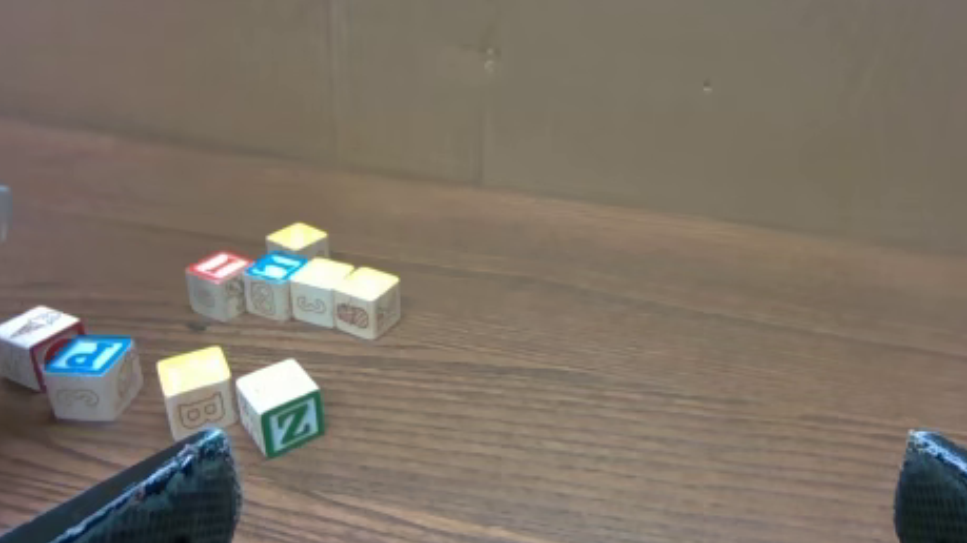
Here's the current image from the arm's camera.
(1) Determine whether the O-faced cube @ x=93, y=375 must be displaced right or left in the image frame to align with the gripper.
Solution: Right
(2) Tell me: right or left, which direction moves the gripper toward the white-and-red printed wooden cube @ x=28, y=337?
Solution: Left
